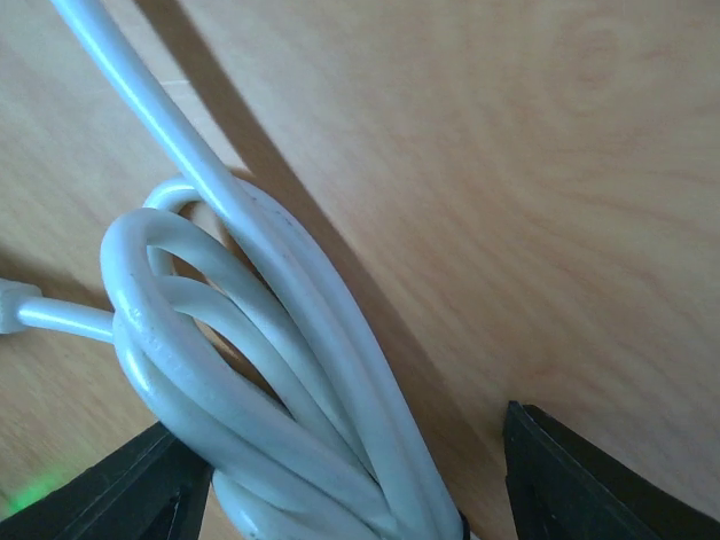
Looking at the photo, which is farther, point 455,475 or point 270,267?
point 455,475

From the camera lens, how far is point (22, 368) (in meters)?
0.127

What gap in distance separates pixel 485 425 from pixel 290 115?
0.250 feet

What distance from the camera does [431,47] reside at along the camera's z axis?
0.251ft

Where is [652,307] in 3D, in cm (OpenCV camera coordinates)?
(5.3, 0.7, 8.2)

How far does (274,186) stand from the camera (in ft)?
0.298

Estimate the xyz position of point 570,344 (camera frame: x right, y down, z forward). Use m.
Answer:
(0.041, 0.014, 0.088)

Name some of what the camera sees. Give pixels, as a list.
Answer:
- coiled cord [220, 375]

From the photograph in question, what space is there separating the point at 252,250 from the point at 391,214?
0.027 meters

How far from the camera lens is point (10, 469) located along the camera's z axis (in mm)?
145

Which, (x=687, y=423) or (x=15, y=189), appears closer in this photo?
(x=687, y=423)

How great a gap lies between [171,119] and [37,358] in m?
0.089

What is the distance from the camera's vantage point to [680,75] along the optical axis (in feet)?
0.229

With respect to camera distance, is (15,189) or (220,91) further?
(15,189)

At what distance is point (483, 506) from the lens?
10.5cm

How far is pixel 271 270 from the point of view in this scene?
8.1cm

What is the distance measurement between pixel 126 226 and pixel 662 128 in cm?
9.1

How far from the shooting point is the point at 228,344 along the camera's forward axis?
0.103 metres
